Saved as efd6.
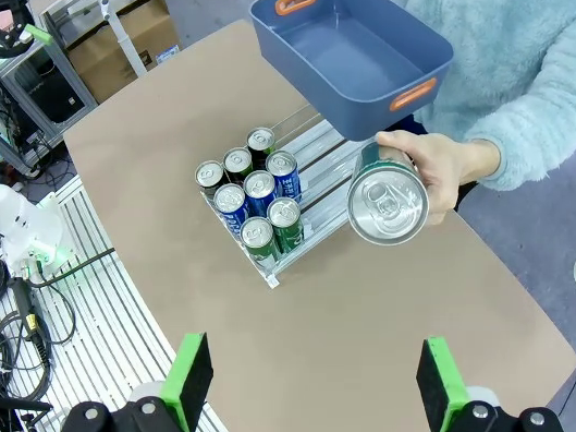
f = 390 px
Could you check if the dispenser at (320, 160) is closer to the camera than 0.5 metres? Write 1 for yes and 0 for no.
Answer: 0
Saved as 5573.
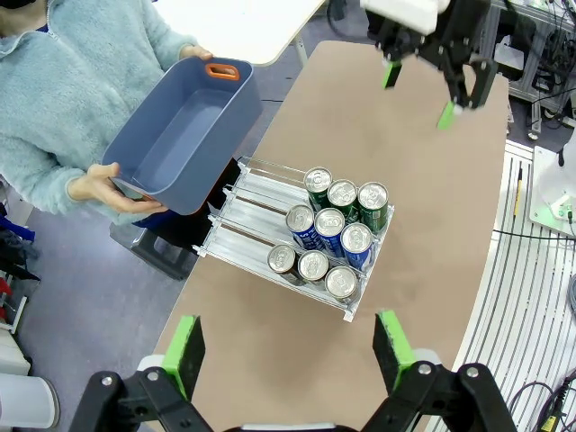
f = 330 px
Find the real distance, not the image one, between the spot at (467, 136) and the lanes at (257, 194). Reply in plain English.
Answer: 0.525 metres
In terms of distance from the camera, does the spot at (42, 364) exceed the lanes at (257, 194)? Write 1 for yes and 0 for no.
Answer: 1
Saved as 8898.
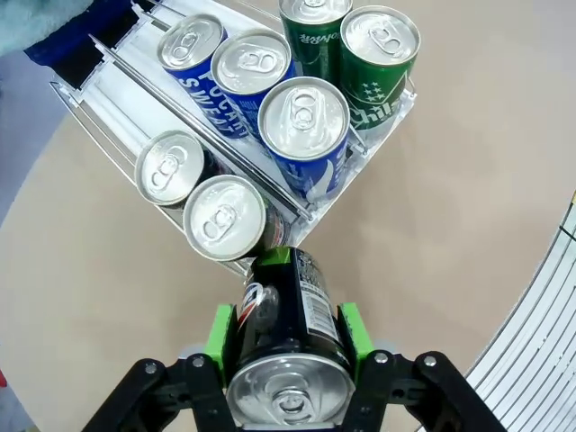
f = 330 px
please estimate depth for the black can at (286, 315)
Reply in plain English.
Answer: Its depth is about 0.122 metres.
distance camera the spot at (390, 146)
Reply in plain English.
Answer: Its depth is about 0.310 metres.
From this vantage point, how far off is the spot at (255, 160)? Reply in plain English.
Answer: Approximately 0.319 metres.
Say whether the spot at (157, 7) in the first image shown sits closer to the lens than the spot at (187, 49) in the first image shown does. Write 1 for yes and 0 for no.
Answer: 0
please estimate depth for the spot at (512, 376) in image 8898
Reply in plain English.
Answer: Roughly 0.373 metres.
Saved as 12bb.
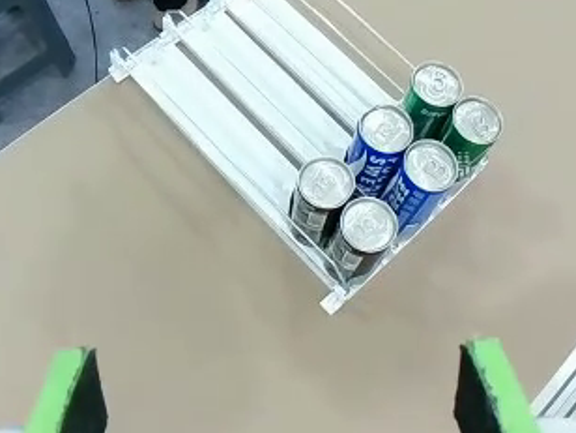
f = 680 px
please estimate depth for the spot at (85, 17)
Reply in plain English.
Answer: Roughly 1.842 metres.
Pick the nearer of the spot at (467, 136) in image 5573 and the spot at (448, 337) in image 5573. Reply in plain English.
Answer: That's the spot at (448, 337) in image 5573.
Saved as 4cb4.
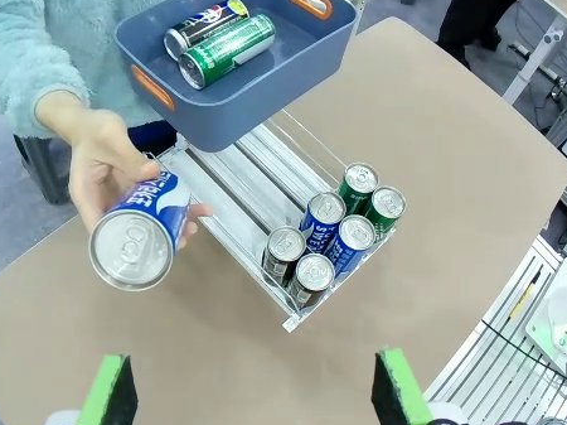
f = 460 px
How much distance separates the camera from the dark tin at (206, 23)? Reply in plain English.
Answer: 0.557 metres, roughly.
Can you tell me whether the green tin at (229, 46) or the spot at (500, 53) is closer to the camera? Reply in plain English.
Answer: That would be the green tin at (229, 46).
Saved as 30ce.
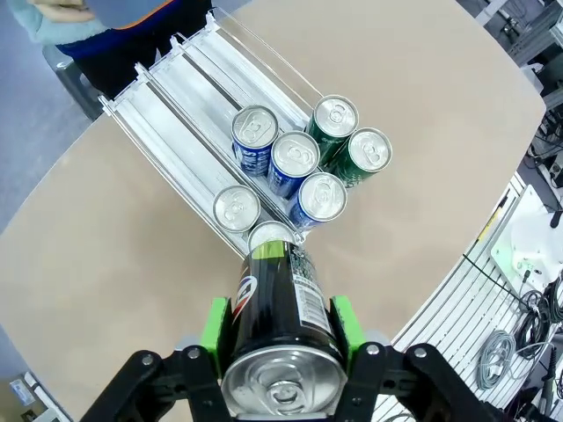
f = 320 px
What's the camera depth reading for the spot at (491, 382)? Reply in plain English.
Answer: Somewhere near 0.588 metres.
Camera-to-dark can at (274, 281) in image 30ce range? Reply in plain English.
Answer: Looks like 0.145 metres.
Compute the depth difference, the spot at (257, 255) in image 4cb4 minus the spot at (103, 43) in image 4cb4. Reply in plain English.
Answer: By about 0.108 metres.
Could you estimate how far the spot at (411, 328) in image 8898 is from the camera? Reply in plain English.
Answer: The spot at (411, 328) in image 8898 sits about 0.286 metres away.
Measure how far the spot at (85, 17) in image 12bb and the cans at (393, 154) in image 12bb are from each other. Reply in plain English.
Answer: I get 1.508 metres.
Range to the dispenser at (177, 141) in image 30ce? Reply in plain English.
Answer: Looks like 0.456 metres.
